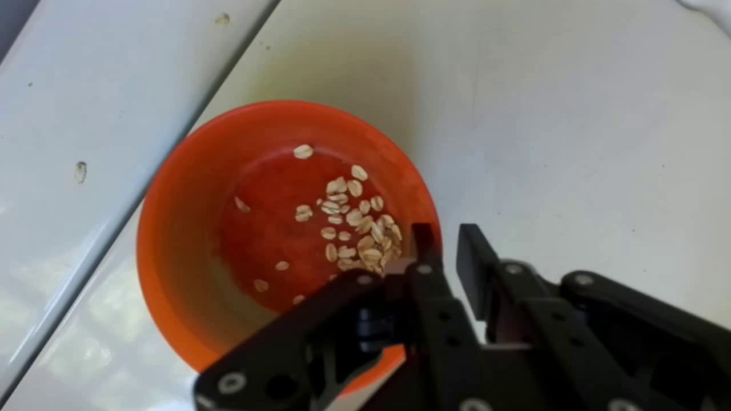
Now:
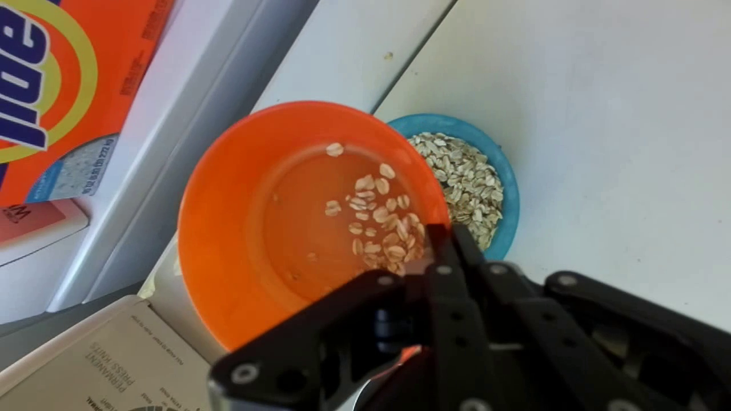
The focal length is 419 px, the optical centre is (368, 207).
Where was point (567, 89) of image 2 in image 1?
[468, 76]
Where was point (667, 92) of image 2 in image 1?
[575, 82]
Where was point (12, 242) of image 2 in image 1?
out of view
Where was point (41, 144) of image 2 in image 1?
out of view
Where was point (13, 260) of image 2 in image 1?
out of view
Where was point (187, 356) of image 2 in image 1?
out of view
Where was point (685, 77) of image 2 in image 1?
[591, 64]
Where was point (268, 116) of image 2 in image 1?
moved
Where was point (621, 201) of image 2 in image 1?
[531, 213]
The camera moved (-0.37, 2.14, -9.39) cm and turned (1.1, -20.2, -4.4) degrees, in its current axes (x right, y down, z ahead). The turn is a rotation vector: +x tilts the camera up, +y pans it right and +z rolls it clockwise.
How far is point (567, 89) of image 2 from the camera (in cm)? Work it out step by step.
Same point in image 1: (468, 76)
Lens distortion: small
Without the rotation = (468, 76) rotated by (-1.1, 20.2, 4.4) degrees = (657, 79)
Shift in x = 657 − 567 = 90 px
Pixels from centre = 657 − 368 = 289 px
Depth = (focal length × move right − pixels from centre × move ahead) ÷ shift = (419 × (-0.37) − 289 × (-9.39)) ÷ 90 = (-155.03 − (-2713.71)) ÷ 90 = 2558.68 ÷ 90 = 28.4 cm
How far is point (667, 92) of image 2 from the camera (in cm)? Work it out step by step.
Same point in image 1: (575, 82)
Lens distortion: small
Without the rotation = (575, 82) rotated by (-1.1, 20.2, 4.4) degrees = (820, 82)
Shift in x = 820 − 667 = 153 px
Pixels from centre = 820 − 368 = 452 px
Depth = (focal length × move right − pixels from centre × move ahead) ÷ shift = (419 × (-0.37) − 452 × (-9.39)) ÷ 153 = (-155.03 − (-4244.28)) ÷ 153 = 4089.25 ÷ 153 = 26.7 cm
